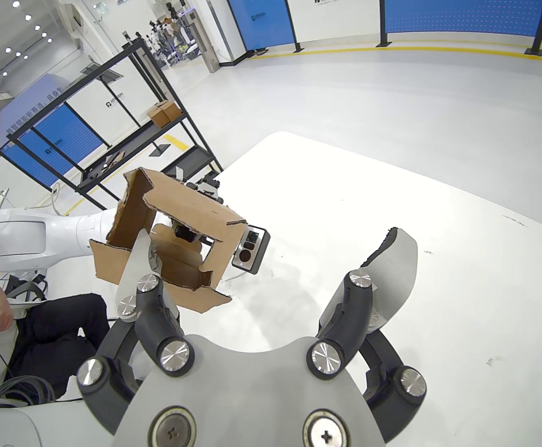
Prompt: Camera distance of the surface at (356, 361)? Tell me briefly.
Response: Looks like 273 millimeters.

Prompt: Camera distance of the surface at (299, 156)? Tell me briefly.
Response: Looks like 576 millimeters.

Prompt: Camera distance of the surface at (279, 70)? Tell me briefly.
Response: Looks like 2953 millimeters.

Prompt: Camera distance of the surface at (319, 55)? Tell me briefly.
Response: Looks like 2759 millimeters.

